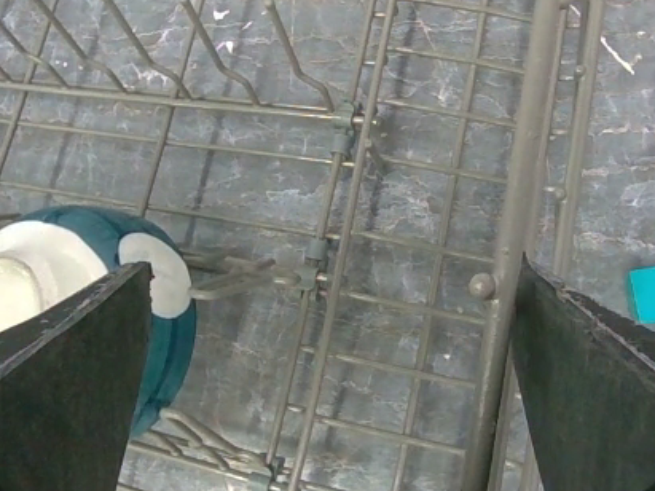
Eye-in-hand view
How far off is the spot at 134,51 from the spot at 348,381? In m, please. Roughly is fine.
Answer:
0.26m
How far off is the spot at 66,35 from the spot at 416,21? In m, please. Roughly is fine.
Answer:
0.24m
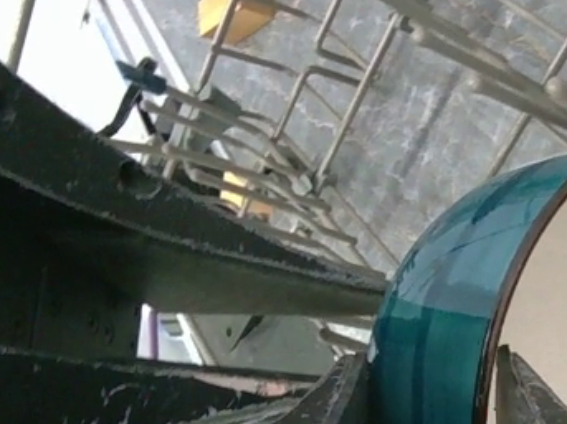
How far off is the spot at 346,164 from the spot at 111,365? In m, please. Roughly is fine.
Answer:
0.27m
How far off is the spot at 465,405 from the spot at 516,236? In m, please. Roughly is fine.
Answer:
0.03m
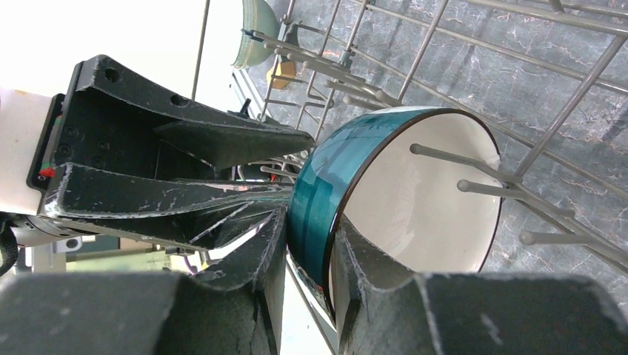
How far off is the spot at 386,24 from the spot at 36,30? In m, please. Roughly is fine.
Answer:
0.59m
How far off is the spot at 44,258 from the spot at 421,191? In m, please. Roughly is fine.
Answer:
0.76m
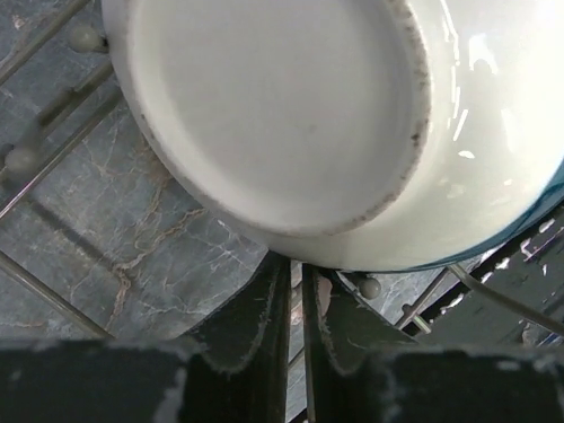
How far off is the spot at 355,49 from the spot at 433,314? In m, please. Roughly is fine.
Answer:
0.22m
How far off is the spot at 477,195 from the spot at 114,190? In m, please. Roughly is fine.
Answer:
0.16m
